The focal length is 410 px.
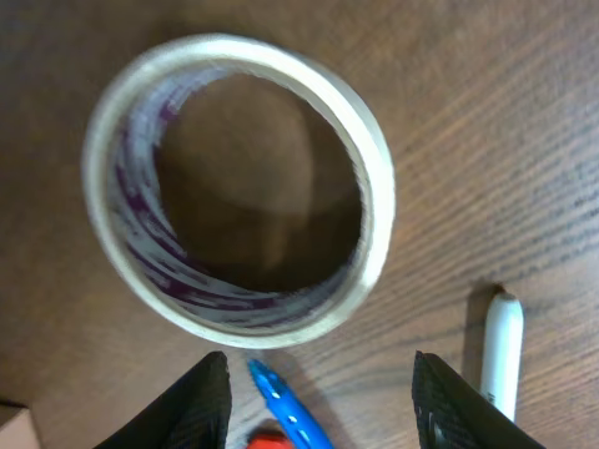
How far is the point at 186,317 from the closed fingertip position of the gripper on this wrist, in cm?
5.6

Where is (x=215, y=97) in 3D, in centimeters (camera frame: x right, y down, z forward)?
(-2.7, -4.0, 13.0)

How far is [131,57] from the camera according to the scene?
0.440 feet

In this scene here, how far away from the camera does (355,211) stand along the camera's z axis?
0.129 m

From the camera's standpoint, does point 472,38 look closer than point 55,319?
Yes

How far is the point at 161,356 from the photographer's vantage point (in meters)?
0.175

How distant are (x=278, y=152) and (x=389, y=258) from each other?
0.165 ft

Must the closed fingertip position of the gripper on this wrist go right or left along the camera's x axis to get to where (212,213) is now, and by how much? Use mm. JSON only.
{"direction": "left", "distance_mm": 36}

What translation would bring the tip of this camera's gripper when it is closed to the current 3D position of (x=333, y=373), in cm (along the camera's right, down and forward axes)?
(0.8, 2.3, 6.0)

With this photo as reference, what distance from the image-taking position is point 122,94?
11.2 centimetres

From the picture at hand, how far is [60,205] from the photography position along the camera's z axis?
0.531 ft

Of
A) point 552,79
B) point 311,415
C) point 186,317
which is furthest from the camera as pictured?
point 311,415

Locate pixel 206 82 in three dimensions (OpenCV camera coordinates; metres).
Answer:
(-0.029, -0.045, 0.129)

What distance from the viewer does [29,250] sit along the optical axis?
174 mm

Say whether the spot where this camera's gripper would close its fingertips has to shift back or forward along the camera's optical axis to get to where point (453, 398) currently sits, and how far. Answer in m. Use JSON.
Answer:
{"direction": "back", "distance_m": 0.026}

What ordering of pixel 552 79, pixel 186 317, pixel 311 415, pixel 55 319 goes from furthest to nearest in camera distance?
pixel 55 319 > pixel 311 415 > pixel 186 317 > pixel 552 79

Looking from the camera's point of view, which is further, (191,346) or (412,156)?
(191,346)

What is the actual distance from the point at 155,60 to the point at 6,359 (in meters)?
0.178

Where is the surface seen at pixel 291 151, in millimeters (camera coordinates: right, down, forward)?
(-2, -23, 129)

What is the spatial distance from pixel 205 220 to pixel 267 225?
0.023 m

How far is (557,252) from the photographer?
0.118m

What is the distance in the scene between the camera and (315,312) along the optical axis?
0.121 metres

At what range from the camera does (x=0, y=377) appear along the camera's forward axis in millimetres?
209

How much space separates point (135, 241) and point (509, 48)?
12.5 cm

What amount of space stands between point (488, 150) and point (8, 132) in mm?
170

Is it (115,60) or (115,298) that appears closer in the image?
(115,60)
